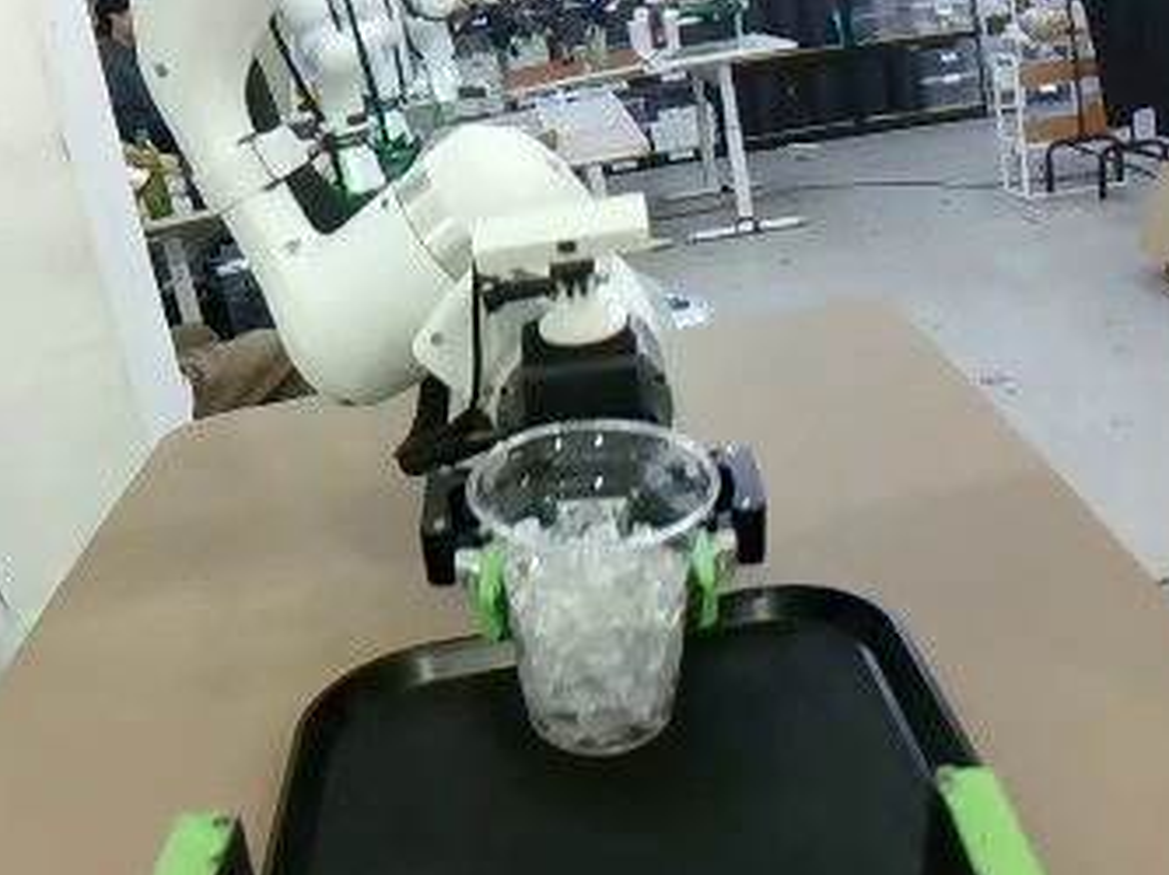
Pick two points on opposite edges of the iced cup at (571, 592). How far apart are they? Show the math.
Real size ≈ 12.3 cm
Endpoints: (541, 734), (607, 423)
Apparent size = √((607 − 541)² + (734 − 423)²) = 318 px
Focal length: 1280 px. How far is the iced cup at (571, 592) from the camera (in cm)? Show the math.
Distance = focal length × real size / apparent size = 1280 × 12.3 / 318 = 49.5 cm
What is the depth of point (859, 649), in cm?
50.8
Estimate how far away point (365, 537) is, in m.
0.75
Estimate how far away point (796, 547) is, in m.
0.60
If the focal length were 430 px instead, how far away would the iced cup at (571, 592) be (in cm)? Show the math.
Distance = focal length × real size / apparent size = 430 × 12.3 / 318 = 16.6 cm
